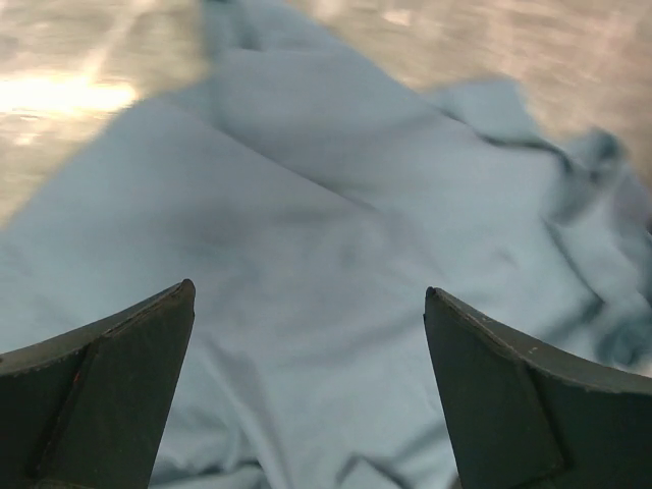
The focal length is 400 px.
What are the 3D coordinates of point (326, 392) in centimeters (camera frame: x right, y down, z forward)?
(0.2, 11.6, 31.8)

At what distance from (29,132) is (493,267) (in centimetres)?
34.6

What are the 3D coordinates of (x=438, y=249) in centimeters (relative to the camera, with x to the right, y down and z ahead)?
(9.3, 0.2, 32.5)

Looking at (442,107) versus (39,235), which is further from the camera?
(442,107)

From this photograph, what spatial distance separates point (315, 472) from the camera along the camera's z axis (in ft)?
1.100

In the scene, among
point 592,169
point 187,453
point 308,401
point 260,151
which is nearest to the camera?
point 260,151

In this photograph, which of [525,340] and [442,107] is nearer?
[525,340]

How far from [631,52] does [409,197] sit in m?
0.257

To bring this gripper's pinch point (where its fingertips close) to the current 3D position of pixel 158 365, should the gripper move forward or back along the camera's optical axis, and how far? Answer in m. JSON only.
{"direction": "back", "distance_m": 0.032}

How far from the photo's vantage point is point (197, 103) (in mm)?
228

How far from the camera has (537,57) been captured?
315mm

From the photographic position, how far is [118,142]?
0.218 m

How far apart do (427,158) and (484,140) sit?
0.055 meters

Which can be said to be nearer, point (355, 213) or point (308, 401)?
point (355, 213)

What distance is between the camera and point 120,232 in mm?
230

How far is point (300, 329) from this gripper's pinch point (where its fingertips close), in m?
0.151

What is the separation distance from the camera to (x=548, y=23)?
0.310 meters

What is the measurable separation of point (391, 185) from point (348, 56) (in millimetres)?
92

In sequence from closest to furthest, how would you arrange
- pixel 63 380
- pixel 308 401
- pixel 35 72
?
1. pixel 63 380
2. pixel 35 72
3. pixel 308 401

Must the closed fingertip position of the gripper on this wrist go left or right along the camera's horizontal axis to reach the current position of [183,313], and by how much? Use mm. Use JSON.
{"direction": "left", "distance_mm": 43}

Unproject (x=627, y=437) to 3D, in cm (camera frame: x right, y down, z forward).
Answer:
(4.0, 2.5, 5.3)

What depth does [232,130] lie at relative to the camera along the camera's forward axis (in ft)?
0.786

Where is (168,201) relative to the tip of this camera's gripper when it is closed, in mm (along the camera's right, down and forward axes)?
(-86, -45, 86)

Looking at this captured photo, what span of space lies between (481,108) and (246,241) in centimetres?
20.6

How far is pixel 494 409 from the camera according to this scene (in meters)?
0.088

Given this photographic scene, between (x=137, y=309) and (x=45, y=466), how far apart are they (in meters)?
0.048

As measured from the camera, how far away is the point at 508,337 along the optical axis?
0.310 ft
